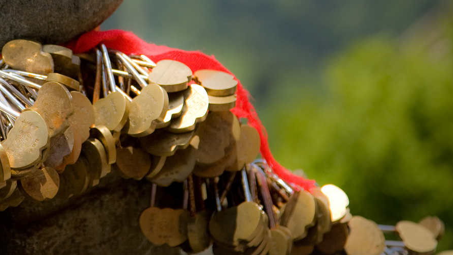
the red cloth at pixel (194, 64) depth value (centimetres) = 79
